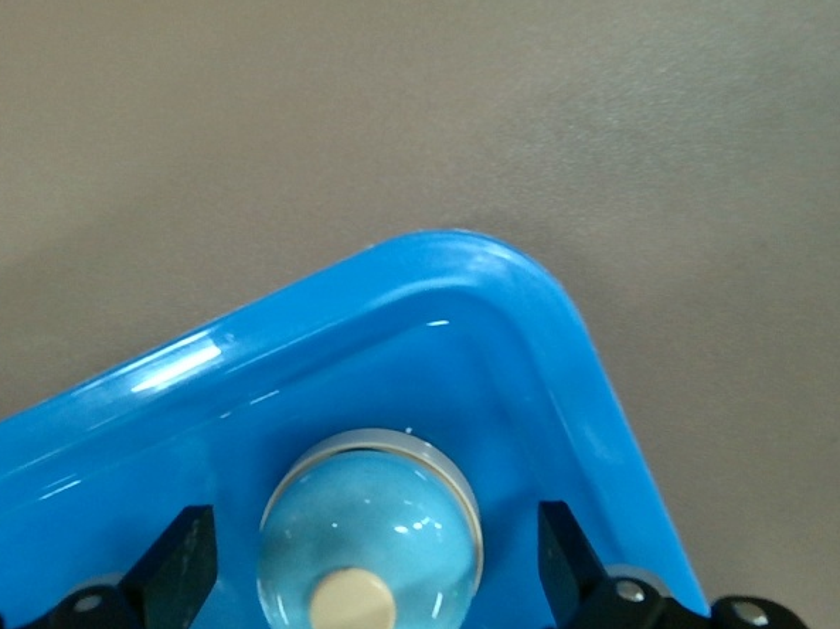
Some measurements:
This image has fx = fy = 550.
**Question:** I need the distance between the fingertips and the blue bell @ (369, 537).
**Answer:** 3.8 cm.

